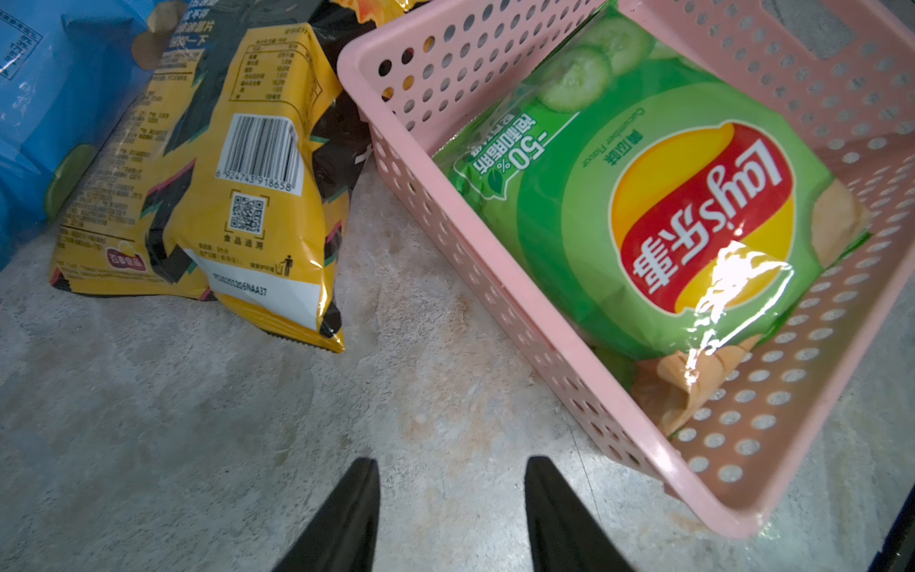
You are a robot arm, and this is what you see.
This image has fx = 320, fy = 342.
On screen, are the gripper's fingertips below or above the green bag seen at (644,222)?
Below
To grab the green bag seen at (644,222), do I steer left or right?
Right
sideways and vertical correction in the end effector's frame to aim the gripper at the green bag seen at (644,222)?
Right: 3.5 inches, then up: 1.9 inches
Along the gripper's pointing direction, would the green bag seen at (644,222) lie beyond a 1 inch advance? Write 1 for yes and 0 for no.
1
